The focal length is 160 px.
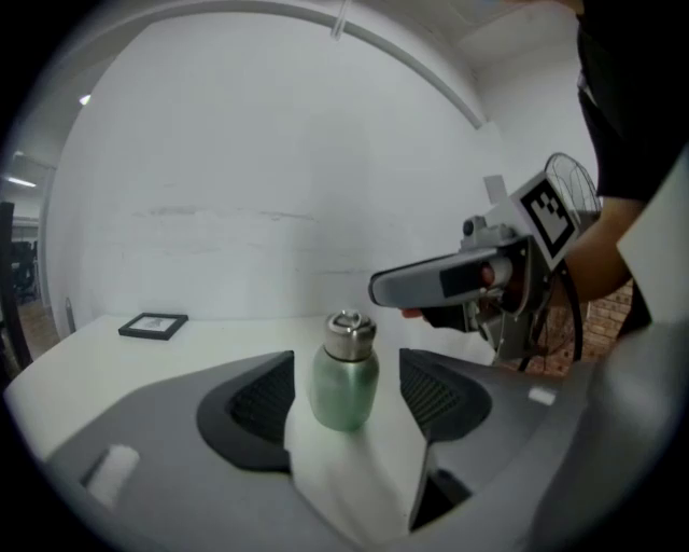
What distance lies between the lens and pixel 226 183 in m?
0.321

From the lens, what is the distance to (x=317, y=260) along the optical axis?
1.501 ft

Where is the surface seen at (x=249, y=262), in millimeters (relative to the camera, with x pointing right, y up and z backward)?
(-250, 32, -380)

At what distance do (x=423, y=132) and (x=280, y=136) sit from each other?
0.657 meters

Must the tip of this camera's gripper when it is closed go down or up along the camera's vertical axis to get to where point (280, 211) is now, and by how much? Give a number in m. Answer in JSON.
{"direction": "up", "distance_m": 0.219}

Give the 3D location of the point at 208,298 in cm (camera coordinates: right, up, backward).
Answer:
(-35.7, -5.9, -34.3)

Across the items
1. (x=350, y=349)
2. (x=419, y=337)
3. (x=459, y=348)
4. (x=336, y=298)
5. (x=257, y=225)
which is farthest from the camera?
(x=459, y=348)

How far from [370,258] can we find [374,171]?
0.297 meters

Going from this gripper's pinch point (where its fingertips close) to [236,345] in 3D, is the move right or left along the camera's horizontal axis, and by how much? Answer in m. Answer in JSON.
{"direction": "left", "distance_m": 0.235}

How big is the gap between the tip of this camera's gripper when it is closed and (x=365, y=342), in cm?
2.2

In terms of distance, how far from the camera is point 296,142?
14.76 inches

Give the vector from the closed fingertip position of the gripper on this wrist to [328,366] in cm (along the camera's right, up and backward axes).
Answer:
(-2.4, -2.8, -2.4)

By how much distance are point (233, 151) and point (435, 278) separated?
52.3 cm

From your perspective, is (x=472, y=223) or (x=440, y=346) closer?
(x=472, y=223)

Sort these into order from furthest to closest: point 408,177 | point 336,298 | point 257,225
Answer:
1. point 408,177
2. point 336,298
3. point 257,225

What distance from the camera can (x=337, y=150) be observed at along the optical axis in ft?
1.410

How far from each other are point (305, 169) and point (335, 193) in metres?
0.110

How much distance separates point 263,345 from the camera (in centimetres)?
32.8

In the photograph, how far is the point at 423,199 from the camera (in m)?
0.613

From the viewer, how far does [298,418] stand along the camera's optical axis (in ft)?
0.836

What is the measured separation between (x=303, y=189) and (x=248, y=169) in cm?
15.5

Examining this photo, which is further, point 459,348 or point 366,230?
point 459,348

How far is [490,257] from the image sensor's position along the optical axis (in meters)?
0.086

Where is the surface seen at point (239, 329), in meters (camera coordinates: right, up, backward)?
(-0.262, -0.133, -0.344)

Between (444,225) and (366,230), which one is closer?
(366,230)

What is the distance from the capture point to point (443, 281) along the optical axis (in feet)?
0.307

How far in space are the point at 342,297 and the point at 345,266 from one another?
0.096m
